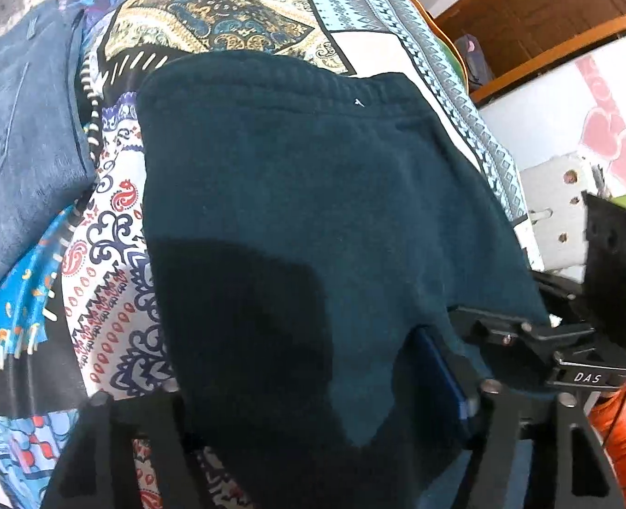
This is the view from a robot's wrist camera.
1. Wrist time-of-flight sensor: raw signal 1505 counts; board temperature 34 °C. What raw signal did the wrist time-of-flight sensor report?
It reported a raw signal of 1505 counts.
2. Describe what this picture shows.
A dark teal piece of clothing lies on a colourful patterned cloth, with black gripper parts at the lower edges and some blue denim-like fabric at the upper left.
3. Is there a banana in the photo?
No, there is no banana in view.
4. Taking depth into account, what's the distance between the spot at pixel (468, 328) and the patterned bedspread at (222, 27) (inches)? Number only.
11
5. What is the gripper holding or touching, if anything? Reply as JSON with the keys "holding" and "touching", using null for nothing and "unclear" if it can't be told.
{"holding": null, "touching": "unclear"}
6. Can you tell how far the patterned bedspread at (222, 27) is from the camera (inches)? Number only.
6
